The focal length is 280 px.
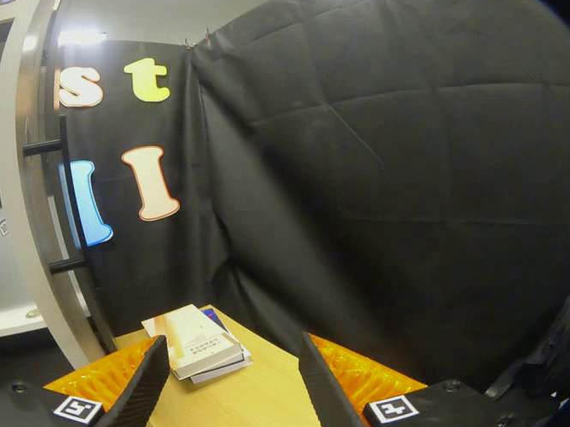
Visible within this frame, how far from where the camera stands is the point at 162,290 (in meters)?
0.91

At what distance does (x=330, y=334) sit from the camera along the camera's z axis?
80.9 cm

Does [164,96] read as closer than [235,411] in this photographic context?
No

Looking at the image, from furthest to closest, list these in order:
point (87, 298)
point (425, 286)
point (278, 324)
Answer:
point (278, 324) > point (425, 286) > point (87, 298)

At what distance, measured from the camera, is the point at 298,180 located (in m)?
0.82

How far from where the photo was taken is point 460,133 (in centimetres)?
49.9

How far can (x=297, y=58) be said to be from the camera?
0.74m

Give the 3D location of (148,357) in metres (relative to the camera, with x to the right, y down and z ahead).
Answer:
(-0.061, 0.078, 0.100)

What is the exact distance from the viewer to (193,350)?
523 millimetres

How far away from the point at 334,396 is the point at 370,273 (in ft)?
2.23

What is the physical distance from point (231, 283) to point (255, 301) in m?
0.14

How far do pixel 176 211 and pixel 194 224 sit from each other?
100mm

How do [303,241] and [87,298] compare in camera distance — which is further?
[303,241]

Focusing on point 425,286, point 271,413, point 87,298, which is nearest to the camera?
point 87,298

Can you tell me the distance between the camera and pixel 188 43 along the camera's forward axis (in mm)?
1174

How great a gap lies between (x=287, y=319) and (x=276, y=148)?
685 millimetres

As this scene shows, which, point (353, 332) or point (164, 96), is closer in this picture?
point (353, 332)

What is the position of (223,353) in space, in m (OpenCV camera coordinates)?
(-0.130, 0.369, 0.545)

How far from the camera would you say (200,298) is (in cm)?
103.9

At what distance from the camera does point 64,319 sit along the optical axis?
119 millimetres

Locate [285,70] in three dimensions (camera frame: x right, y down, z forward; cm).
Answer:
(2.4, -51.8, 77.1)

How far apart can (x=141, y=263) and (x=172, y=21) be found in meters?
1.51

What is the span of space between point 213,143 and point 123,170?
0.38 m
